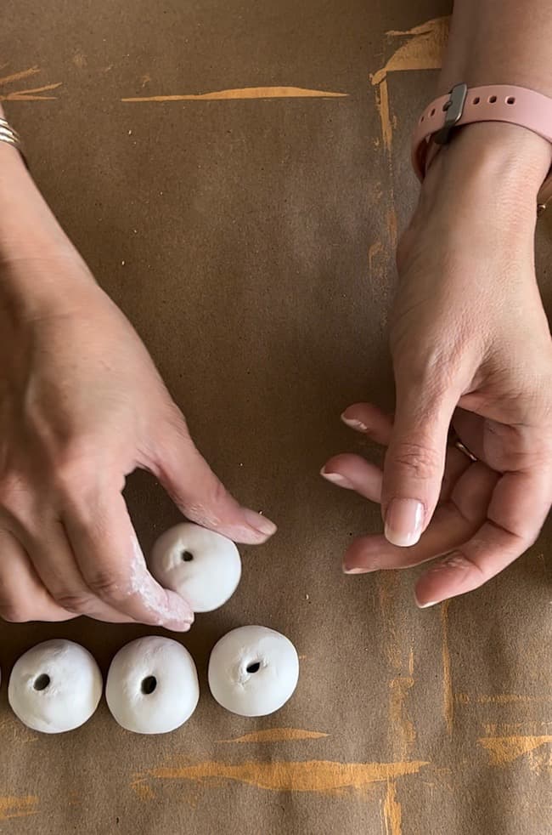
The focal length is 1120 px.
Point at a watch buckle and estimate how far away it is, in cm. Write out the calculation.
Pixel: (452, 113)
Edge pixels: (439, 144), (464, 84)
Apparent size = √((464 - 439)² + (144 - 84)²) = 65 px
Real size ≈ 2.3 cm
Depth = focal length × real size / apparent size = 1120 × 2.3 / 65 = 39.6 cm
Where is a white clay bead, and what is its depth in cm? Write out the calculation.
Pixel: (152, 685)
Edge pixels: (139, 733), (165, 638)
Apparent size = √((165 - 139)² + (733 - 638)²) = 98 px
Real size ≈ 3.8 cm
Depth = focal length × real size / apparent size = 1120 × 3.8 / 98 = 43.4 cm
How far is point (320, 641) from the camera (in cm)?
44.2
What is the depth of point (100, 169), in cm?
48.3
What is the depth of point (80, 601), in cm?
39.6
